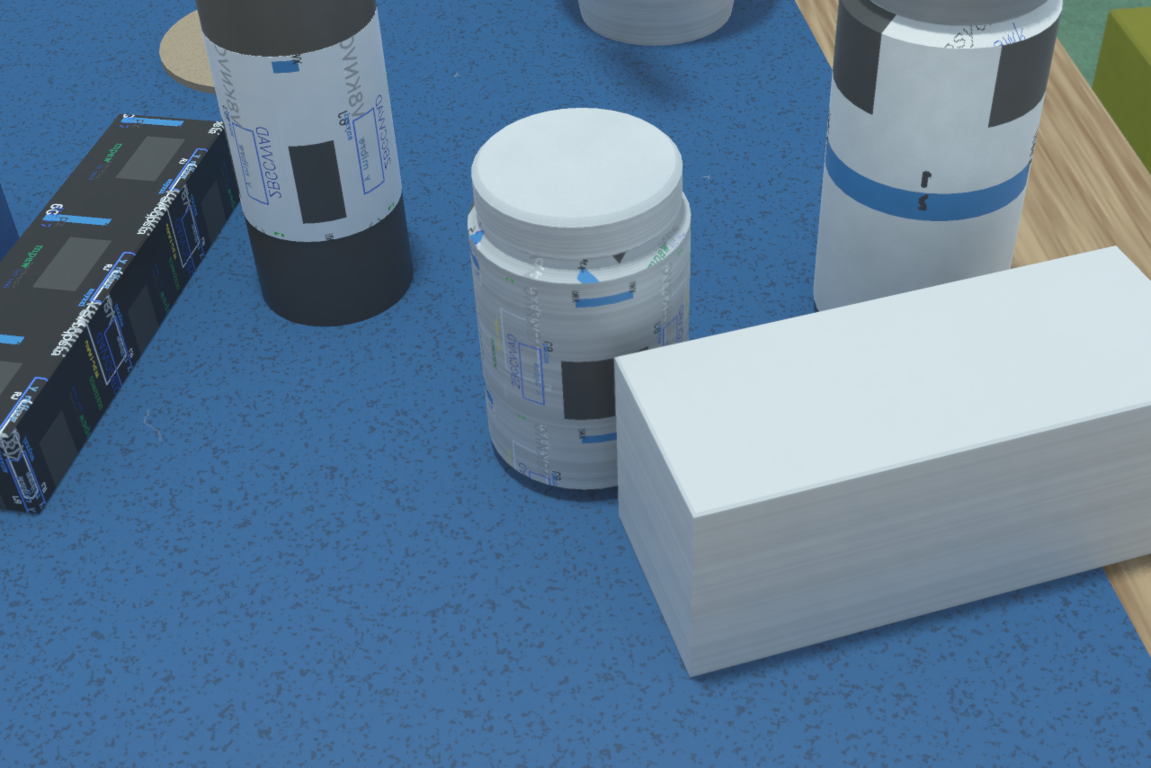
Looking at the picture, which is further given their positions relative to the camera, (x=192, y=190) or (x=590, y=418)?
(x=192, y=190)

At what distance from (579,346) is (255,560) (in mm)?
128

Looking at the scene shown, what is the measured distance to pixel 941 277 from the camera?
502 mm

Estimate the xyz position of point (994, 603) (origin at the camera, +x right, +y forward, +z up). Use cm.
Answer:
(12.8, 44.8, -6.7)

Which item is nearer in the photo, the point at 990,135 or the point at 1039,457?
the point at 1039,457

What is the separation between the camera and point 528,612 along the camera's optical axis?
452 mm

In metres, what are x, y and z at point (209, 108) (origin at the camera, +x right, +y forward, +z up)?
(-0.170, 0.684, 0.128)

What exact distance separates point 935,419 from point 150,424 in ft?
0.904

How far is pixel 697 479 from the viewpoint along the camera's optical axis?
395mm

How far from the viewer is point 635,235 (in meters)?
0.424

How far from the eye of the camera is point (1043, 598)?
44.9cm

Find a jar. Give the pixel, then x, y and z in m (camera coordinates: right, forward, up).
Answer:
[574,281], at (0.000, 0.426, 0.030)

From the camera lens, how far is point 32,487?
0.485 metres

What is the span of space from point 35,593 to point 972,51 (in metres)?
0.336

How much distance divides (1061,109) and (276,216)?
0.355 m

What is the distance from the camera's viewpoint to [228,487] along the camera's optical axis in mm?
498

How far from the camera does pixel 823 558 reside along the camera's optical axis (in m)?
0.413

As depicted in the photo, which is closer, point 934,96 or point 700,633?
point 700,633
